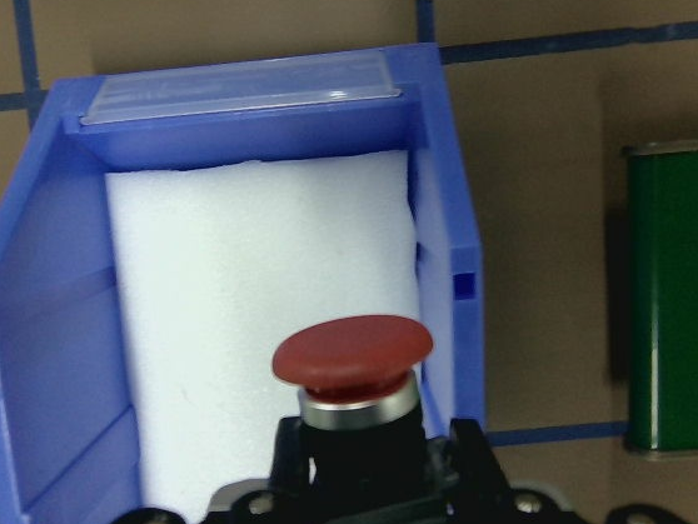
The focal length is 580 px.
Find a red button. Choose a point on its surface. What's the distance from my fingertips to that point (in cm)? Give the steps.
Where the fingertips would meet: at (387, 451), depth ≈ 16.0 cm
Red button: at (354, 359), depth ≈ 14.2 cm
Ahead = object depth − fingertip depth = 14.2 − 16.0 = -1.8 cm
Right of the fingertips ≈ -0.9 cm
Down from the fingertips ≈ -2.9 cm
Total distance = √(ahead² + right² + down²) = √((-1.8)² + (-0.9)² + (-2.9)²) = 3.5 cm
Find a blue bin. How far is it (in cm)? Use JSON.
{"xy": [40, 300], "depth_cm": 26.1}
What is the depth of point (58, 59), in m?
0.349
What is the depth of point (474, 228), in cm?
22.2
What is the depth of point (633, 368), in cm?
30.3
